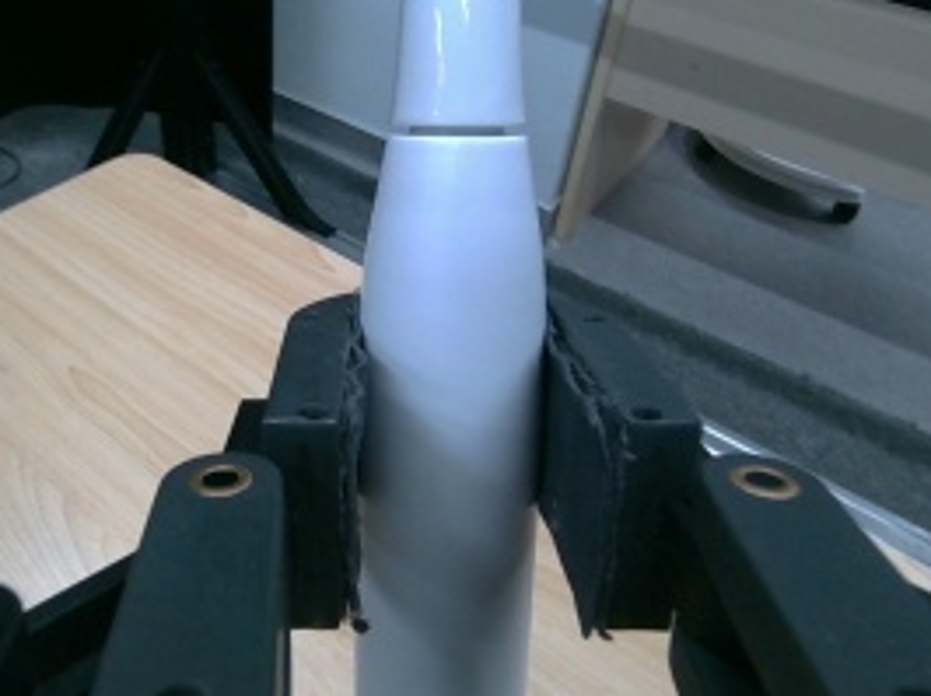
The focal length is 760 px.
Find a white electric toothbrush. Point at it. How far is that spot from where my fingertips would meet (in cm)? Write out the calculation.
Where the fingertips would meet: pixel (440, 355), depth ≈ 11.2 cm
White electric toothbrush: pixel (456, 281), depth ≈ 8.8 cm
Ahead = object depth - fingertip depth = 8.8 - 11.2 = -2.4 cm
Right of the fingertips ≈ 0.0 cm
Down from the fingertips ≈ -1.0 cm
Total distance = sqrt(ahead^2 + right^2 + down^2) = sqrt((-2.4)^2 + 0.0^2 + (-1.0)^2) = 2.6 cm
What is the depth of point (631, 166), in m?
1.740
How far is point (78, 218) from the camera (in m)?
0.530
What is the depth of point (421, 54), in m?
0.088
